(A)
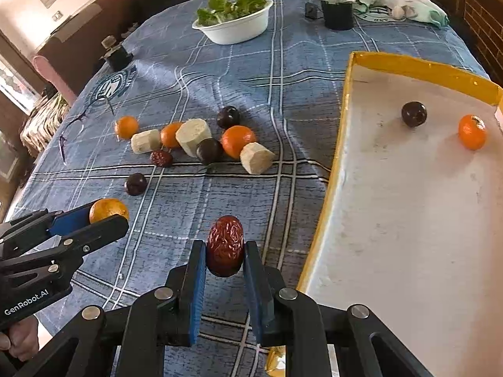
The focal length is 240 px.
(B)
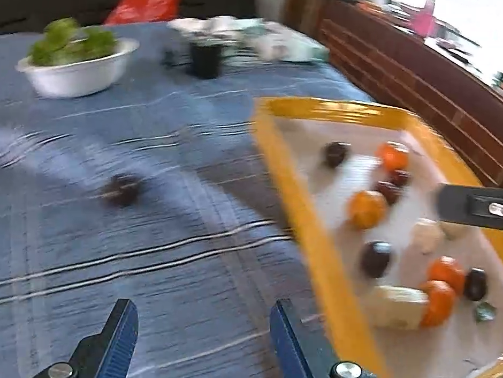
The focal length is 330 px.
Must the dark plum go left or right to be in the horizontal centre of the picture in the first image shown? left
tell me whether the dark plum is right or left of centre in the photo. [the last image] left
